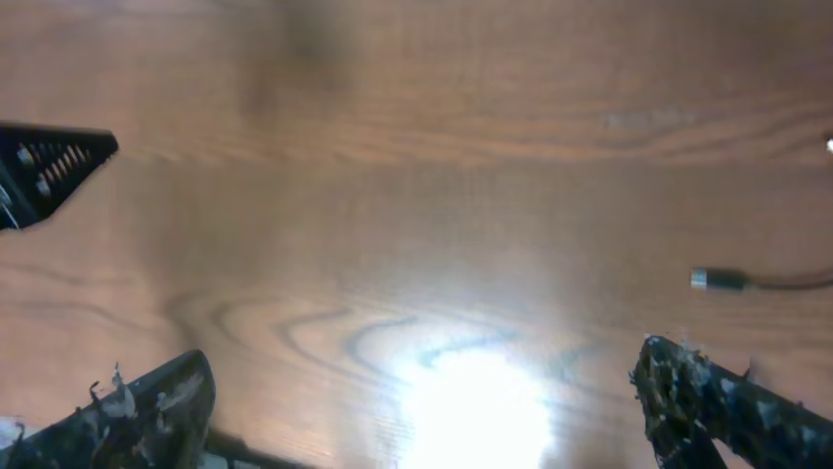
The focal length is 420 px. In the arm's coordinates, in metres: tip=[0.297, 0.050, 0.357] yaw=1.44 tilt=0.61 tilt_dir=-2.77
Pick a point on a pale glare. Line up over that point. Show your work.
Pale glare: at (475, 411)
Where the gripper would land: (527, 299)
Gap right in the picture: about -0.058 m
Gap up in the picture: about -0.122 m
Picture right, in the arm's axes = (cos(yaw), sin(yaw)) = (cos(1.44), sin(1.44)) = (0.130, 0.991)
Picture up, in the arm's axes = (-sin(yaw), cos(yaw)) = (-0.991, 0.130)
Move = gap right * picture right + gap up * picture up = -0.058 * (0.130, 0.991) + (-0.122) * (-0.991, 0.130) = (0.113, -0.073) m
Goal = tip + move = (0.297, 0.050) + (0.113, -0.073) = (0.410, -0.023) m
Distance to move = sqrt(0.113^2 + (-0.073)^2) = 0.135 m
Lined up to begin with (within 0.02 m)? 0.135 >= 0.02, so no
